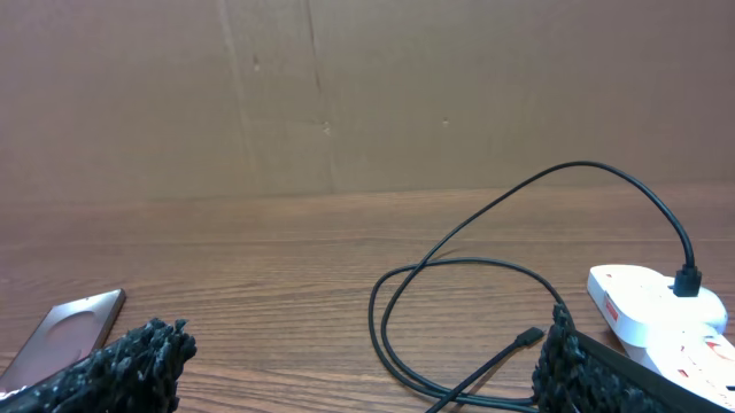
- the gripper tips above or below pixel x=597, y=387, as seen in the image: above
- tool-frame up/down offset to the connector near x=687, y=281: 0.09 metres down
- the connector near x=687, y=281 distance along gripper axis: 0.15 metres
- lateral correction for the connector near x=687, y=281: right
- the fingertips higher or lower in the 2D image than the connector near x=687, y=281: lower
